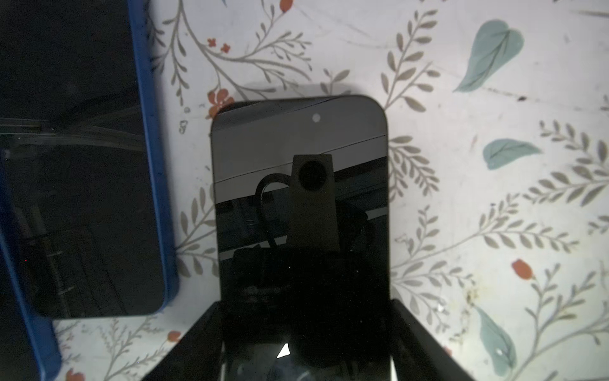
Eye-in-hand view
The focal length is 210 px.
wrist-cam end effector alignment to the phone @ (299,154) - 0.1 inches left and 2.4 inches up.
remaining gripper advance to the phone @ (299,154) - 0.8 inches.
